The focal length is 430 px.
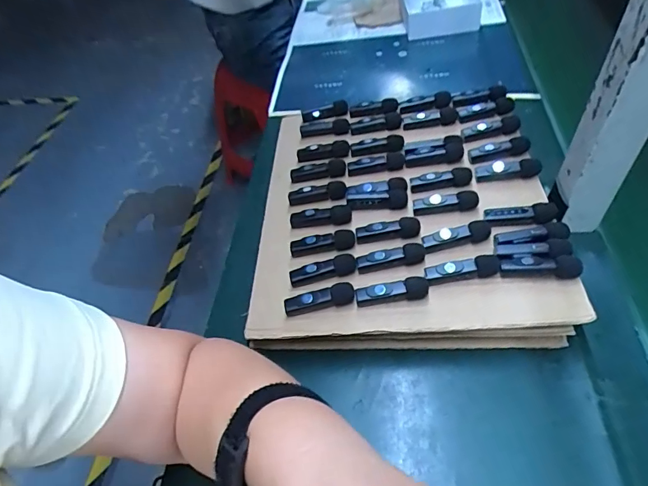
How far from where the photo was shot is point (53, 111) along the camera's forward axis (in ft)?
7.278

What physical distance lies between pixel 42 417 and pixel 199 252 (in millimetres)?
1287

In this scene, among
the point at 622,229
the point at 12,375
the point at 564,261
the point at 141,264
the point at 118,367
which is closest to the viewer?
the point at 12,375

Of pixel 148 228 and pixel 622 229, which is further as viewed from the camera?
pixel 148 228

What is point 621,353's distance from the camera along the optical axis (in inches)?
14.83

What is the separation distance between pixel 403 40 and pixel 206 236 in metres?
1.005

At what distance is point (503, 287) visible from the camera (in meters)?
0.382

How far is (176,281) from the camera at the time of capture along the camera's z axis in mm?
1443

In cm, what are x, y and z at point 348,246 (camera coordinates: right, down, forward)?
(2.5, 0.3, 43.8)

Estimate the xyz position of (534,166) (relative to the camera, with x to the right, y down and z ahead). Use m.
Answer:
(0.217, -0.079, 0.446)

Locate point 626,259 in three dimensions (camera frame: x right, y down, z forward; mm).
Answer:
(303, 17, 435)

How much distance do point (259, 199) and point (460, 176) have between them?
250 millimetres

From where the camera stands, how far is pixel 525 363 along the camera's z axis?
37.8 cm

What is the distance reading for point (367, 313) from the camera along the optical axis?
0.394 metres

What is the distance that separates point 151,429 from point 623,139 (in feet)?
1.403

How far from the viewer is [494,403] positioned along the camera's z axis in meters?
0.364

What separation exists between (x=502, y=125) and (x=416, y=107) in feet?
0.359

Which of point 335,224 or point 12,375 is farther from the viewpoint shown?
point 335,224

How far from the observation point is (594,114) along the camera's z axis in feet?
1.210

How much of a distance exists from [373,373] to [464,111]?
12.89 inches

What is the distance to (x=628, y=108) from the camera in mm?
340

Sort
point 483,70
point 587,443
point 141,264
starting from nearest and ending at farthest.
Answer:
point 587,443 → point 483,70 → point 141,264

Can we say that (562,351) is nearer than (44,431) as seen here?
No
